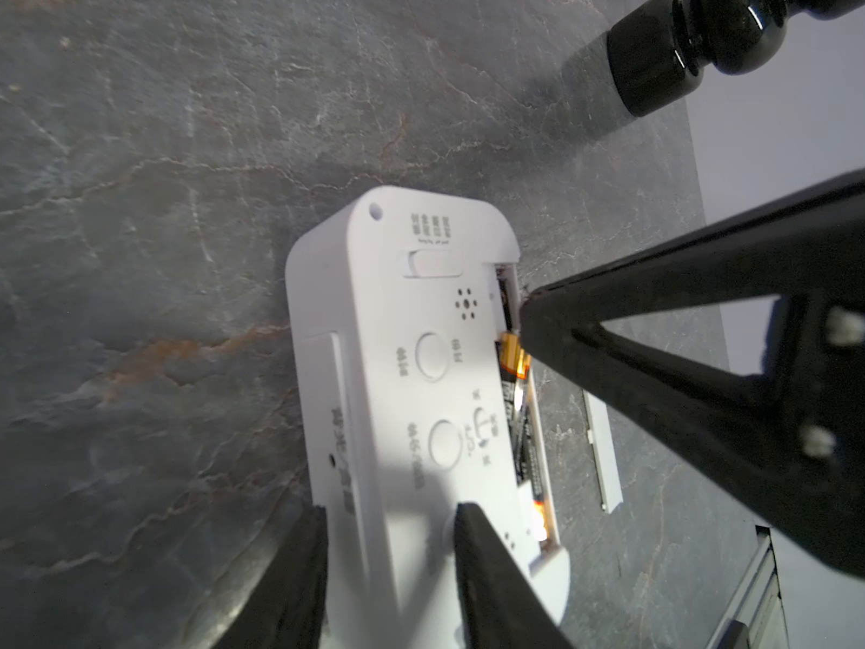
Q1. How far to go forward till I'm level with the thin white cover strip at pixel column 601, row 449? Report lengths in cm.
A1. 11.7

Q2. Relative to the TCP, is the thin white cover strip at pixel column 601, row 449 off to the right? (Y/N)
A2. Y

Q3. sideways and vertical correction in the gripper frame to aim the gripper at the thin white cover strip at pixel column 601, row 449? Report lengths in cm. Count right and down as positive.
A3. [14.5, 9.2]

